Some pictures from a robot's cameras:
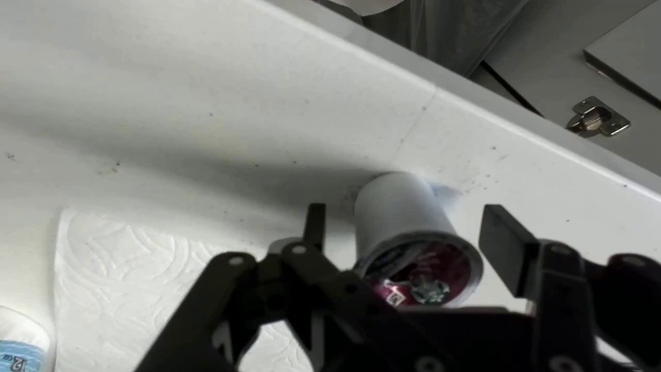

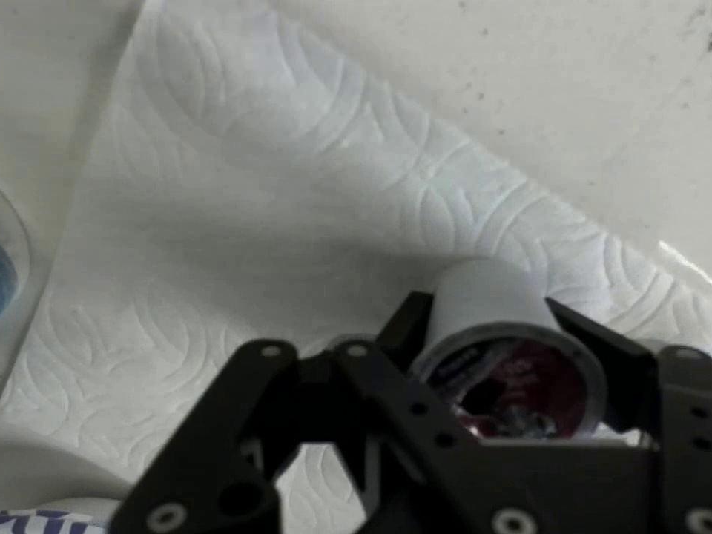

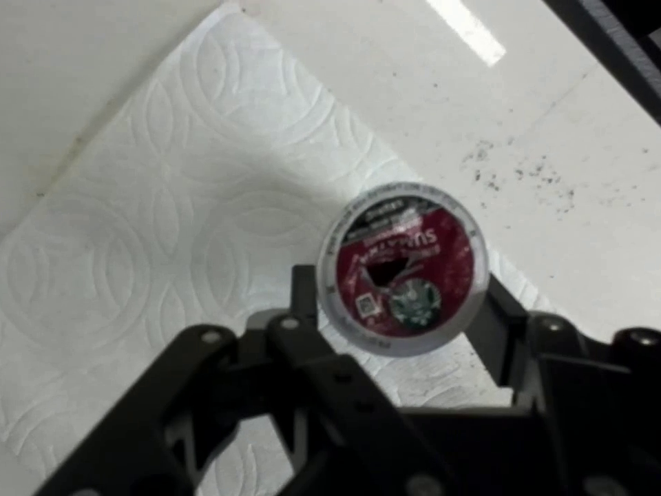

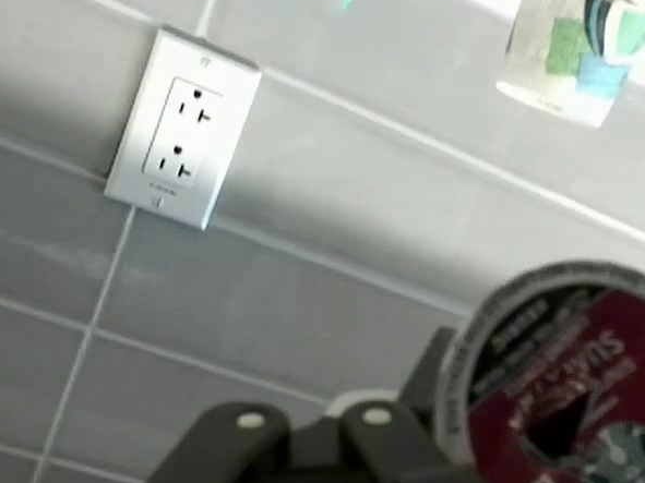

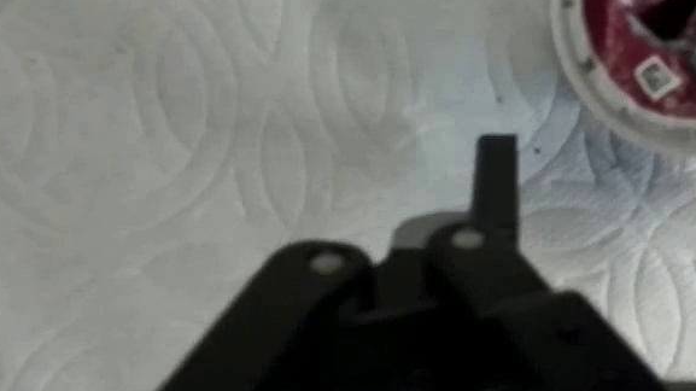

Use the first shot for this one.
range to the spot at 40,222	17.2 cm
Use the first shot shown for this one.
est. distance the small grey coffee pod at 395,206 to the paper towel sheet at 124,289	15.5 cm
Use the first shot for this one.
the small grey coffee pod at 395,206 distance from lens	14.1 cm
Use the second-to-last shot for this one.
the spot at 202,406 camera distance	59.0 cm
